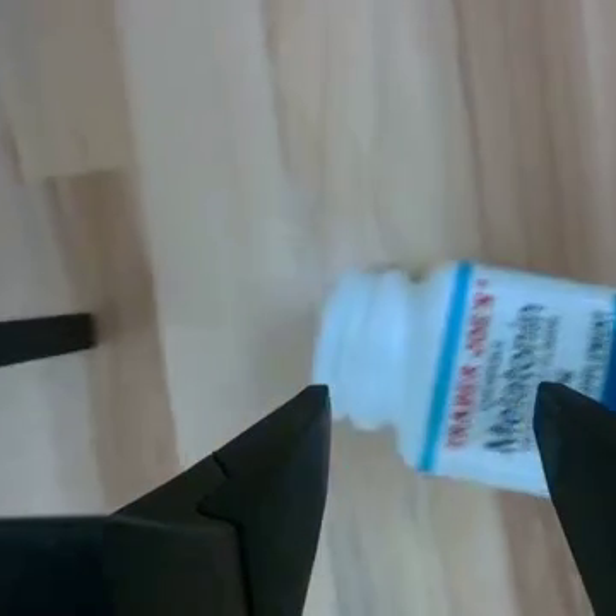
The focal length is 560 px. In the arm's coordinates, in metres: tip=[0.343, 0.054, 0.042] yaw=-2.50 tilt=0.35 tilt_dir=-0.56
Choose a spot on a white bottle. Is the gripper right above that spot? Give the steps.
White bottle: at (442, 344)
Spot straight below the gripper: (437, 393)
Gap right in the picture ≈ 0.001 m
Gap up in the picture ≈ 0.012 m
Picture right, in the arm's axes = (cos(yaw), sin(yaw)) = (cos(-2.50), sin(-2.50)) = (-0.801, -0.598)
Picture up, in the arm's axes = (-sin(yaw), cos(yaw)) = (0.598, -0.801)
Move = gap right × picture right + gap up × picture up = 0.001 × (-0.801, -0.598) + 0.012 × (0.598, -0.801) = (0.006, -0.010) m
Goal = tip + move = (0.343, 0.054) + (0.006, -0.010) = (0.349, 0.044) m
Length of the move = √(0.006² + (-0.010)²) = 0.012 m
Lined up (within 0.02 m)? 0.012 < 0.02, so yes
